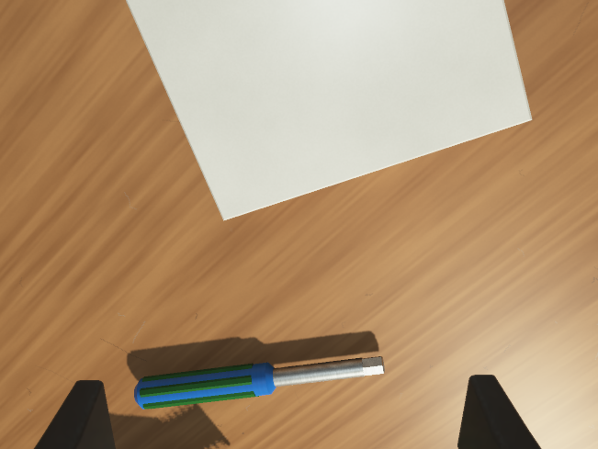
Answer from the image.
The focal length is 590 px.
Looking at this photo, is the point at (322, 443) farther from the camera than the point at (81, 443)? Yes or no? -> yes
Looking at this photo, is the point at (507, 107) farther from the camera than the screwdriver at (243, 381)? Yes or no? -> no
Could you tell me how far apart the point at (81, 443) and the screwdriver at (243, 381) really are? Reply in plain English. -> It comes to 0.173 m.
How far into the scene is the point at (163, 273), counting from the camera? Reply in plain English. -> The point at (163, 273) sits about 0.287 m away.
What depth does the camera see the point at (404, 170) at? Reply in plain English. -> Looks like 0.257 m.
